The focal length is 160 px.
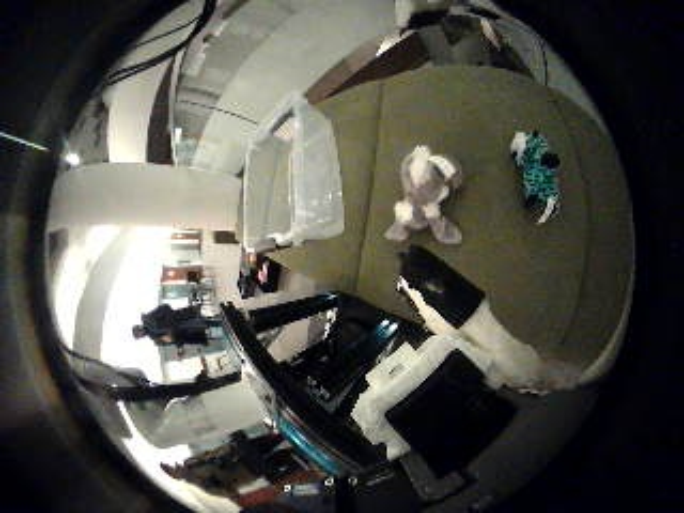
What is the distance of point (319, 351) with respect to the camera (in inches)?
22.91

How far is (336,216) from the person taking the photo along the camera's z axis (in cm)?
41.8

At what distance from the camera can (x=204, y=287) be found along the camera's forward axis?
450.2cm

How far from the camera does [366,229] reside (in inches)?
16.61

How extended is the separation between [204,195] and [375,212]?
4.695 feet

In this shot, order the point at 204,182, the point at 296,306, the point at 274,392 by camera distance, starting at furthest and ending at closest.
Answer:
the point at 204,182, the point at 296,306, the point at 274,392

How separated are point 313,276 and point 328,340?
0.967 ft

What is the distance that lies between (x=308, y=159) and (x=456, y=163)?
0.994ft

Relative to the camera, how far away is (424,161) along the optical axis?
201 millimetres

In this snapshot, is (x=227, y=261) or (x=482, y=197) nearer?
(x=482, y=197)

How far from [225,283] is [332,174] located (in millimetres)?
3821

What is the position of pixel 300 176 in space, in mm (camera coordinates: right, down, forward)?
(-81, -155, 304)

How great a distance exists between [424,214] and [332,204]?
0.747 ft

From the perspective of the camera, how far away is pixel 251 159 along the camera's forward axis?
1.660ft

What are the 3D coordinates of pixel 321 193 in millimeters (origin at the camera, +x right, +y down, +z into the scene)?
(-44, -141, 368)

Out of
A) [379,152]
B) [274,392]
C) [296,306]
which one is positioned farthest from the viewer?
[296,306]

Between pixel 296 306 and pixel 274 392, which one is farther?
pixel 296 306

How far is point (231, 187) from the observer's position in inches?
48.60

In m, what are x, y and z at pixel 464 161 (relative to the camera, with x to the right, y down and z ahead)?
(0.260, -0.191, 0.253)

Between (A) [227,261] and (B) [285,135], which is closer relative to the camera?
(B) [285,135]

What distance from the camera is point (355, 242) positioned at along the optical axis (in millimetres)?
437

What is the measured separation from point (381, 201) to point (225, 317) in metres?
0.52

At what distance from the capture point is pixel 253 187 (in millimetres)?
514
